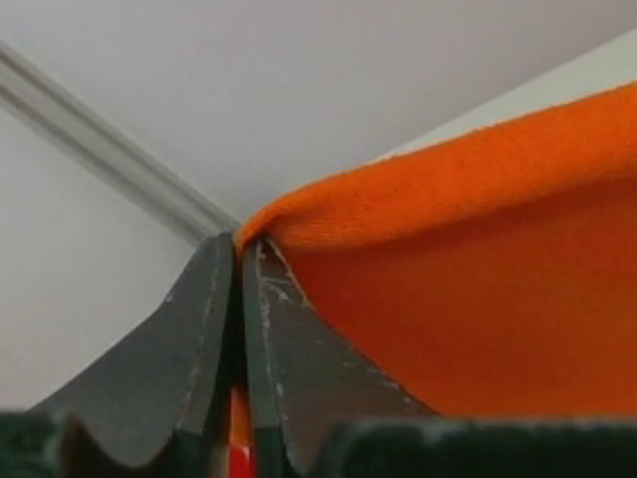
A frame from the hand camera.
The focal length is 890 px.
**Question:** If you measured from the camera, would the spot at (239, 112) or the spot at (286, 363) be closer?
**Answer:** the spot at (286, 363)

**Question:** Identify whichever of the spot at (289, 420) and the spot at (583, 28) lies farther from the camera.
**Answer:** the spot at (583, 28)

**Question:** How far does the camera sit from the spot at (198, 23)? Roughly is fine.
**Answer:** 64 centimetres

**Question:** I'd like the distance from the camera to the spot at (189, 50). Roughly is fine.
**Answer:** 66 centimetres

